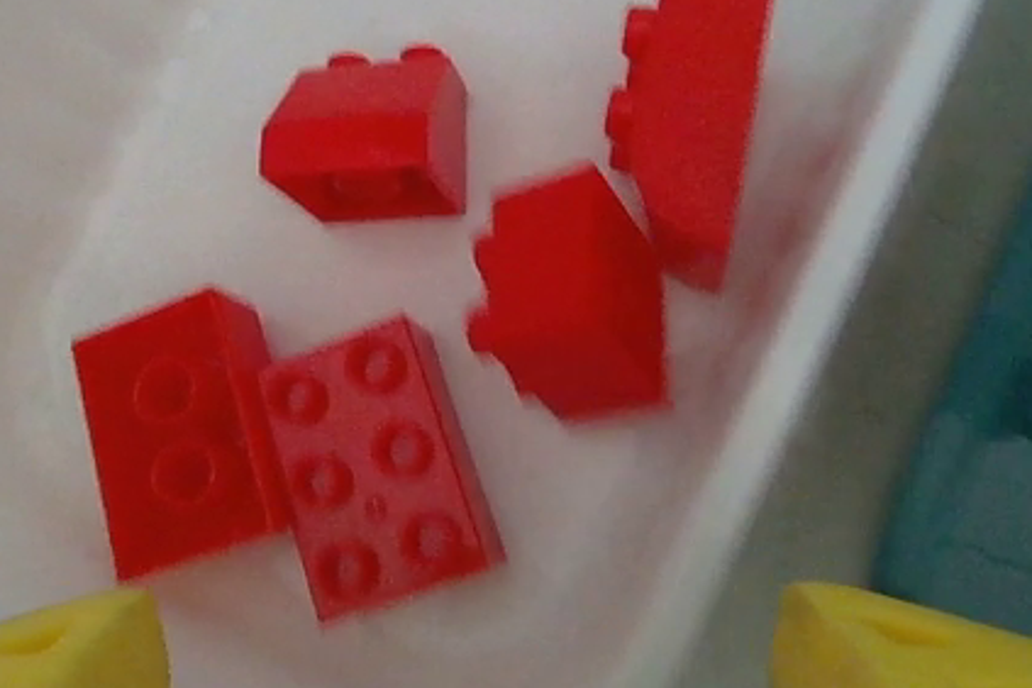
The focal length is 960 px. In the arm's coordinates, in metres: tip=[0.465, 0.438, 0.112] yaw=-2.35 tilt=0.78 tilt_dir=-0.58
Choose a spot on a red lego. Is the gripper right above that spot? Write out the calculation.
Red lego: at (394, 523)
Where the gripper would land: (558, 607)
Gap right in the picture ≈ -0.025 m
Gap up in the picture ≈ 0.014 m
Picture right, in the arm's axes = (cos(yaw), sin(yaw)) = (cos(-2.35), sin(-2.35)) = (-0.703, -0.711)
Picture up, in the arm's axes = (-sin(yaw), cos(yaw)) = (0.711, -0.703)
Move = gap right × picture right + gap up × picture up = -0.025 × (-0.703, -0.711) + 0.014 × (0.711, -0.703) = (0.028, 0.008) m
New position = tip + move = (0.465, 0.438) + (0.028, 0.008) = (0.493, 0.446) m
Distance to move = √(0.028² + 0.008²) = 0.029 m
Lined up (within 0.02 m)? 0.029 ≥ 0.02, so no
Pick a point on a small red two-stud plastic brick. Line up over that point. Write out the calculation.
Small red two-stud plastic brick: at (572, 320)
Where the gripper would land: (558, 607)
Gap right in the picture ≈ 0.008 m
Gap up in the picture ≈ 0.044 m
Picture right, in the arm's axes = (cos(yaw), sin(yaw)) = (cos(-2.35), sin(-2.35)) = (-0.703, -0.711)
Picture up, in the arm's axes = (-sin(yaw), cos(yaw)) = (0.711, -0.703)
Move = gap right × picture right + gap up × picture up = 0.008 × (-0.703, -0.711) + 0.044 × (0.711, -0.703) = (0.026, -0.037) m
New position = tip + move = (0.465, 0.438) + (0.026, -0.037) = (0.491, 0.401) m
Distance to move = √(0.026² + (-0.037)²) = 0.045 m
Lined up already (within 0.02 m)? 0.045 ≥ 0.02, so no
